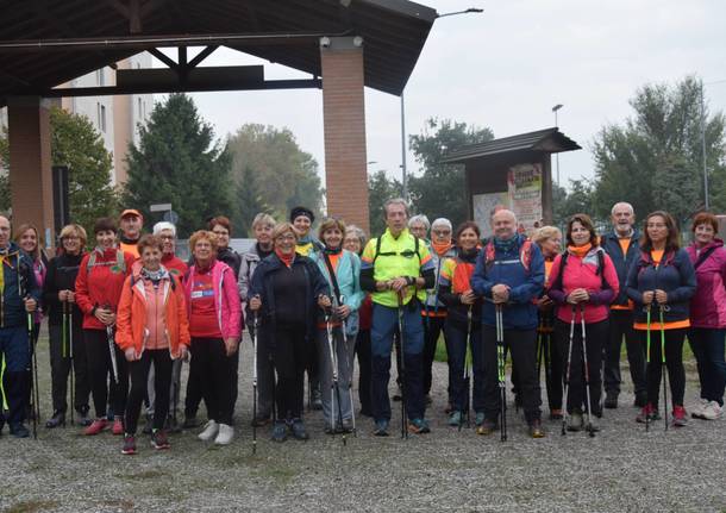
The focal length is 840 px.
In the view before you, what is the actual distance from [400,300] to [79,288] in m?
2.96

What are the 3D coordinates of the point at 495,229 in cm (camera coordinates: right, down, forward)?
(116, -24, 739)

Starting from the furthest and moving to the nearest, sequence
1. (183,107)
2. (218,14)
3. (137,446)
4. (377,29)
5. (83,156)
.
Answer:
(183,107), (83,156), (218,14), (377,29), (137,446)

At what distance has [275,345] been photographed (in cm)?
741

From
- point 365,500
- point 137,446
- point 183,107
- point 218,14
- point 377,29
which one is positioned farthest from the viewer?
point 183,107

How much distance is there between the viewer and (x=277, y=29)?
50.3 ft

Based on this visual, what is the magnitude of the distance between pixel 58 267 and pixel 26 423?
5.33ft

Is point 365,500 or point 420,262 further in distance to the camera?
point 420,262

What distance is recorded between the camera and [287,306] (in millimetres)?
7352

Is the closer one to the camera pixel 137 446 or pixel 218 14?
pixel 137 446

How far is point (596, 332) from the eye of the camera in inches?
296

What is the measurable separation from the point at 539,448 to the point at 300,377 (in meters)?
2.20

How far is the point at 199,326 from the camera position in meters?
7.45

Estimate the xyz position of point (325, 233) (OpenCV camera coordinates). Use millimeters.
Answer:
(-359, -217, 8094)

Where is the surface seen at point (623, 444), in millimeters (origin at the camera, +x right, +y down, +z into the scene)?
(2132, 1542, 6926)

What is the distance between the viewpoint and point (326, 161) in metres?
13.5

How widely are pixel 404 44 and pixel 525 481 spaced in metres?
9.18

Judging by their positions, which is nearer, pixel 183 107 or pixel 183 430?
pixel 183 430

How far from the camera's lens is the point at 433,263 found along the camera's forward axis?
7.95m

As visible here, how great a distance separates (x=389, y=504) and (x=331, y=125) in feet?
29.4

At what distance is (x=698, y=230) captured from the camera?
8078mm

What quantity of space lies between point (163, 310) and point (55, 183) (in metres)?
11.6

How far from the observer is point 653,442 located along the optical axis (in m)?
6.96
